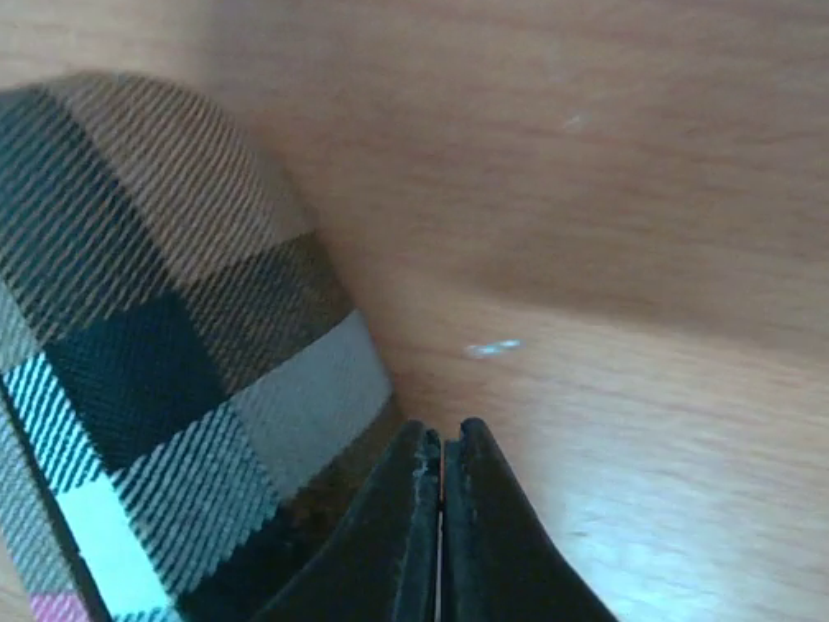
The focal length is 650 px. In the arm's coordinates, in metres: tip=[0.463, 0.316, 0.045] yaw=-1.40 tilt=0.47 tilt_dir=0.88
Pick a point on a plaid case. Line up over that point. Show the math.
Plaid case: pixel (168, 384)
Spot straight below the gripper: (492, 375)
Error right in the picture ≈ -0.033 m
Error up in the picture ≈ 0.012 m
Picture right, in the arm's axes = (cos(yaw), sin(yaw)) = (cos(-1.40), sin(-1.40)) = (0.170, -0.985)
Picture up, in the arm's axes = (-sin(yaw), cos(yaw)) = (0.985, 0.170)
Move = error right · picture right + error up · picture up = -0.033 · (0.170, -0.985) + 0.012 · (0.985, 0.170) = (0.006, 0.035) m
New position = tip + move = (0.463, 0.316) + (0.006, 0.035) = (0.469, 0.351) m
Distance to move = √(0.006² + 0.035²) = 0.036 m
Lined up before moving (within 0.02 m)? 0.036 ≥ 0.02, so no
